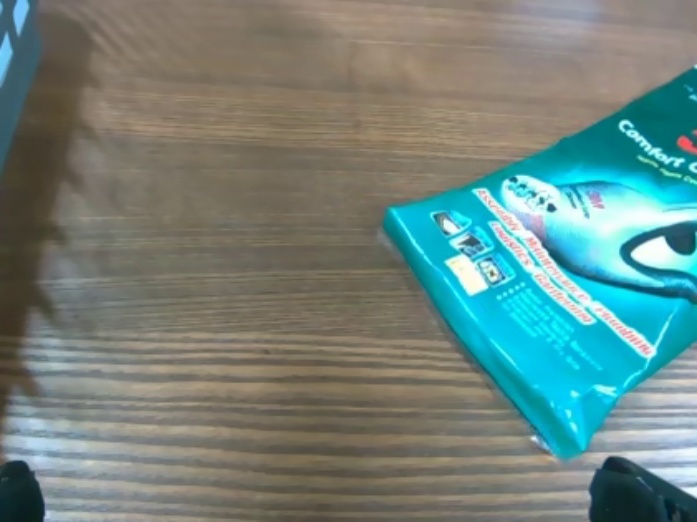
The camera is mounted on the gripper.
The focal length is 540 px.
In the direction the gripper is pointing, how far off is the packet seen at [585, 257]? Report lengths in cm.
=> Around 18.2 cm forward.
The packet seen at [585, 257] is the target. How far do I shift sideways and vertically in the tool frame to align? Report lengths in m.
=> Move 0.134 m right and 0.028 m down.
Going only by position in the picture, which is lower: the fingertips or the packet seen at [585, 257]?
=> In the picture, the fingertips appear lower than the packet seen at [585, 257].
